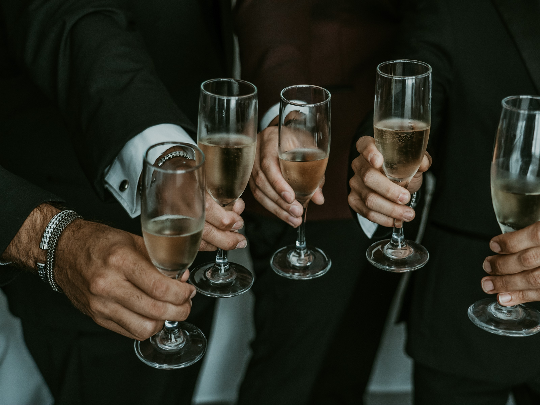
Length of the silver chain bracelet near (52, 245) (longest side), in millimetres? Roughly is fine. Tell me briefly.
Maybe 62mm.

Estimate the distance from the camera to the champagne flute near (521, 192). In millimetres, please. Roughly is fine. Tell me briefly.
The champagne flute near (521, 192) sits about 752mm away.

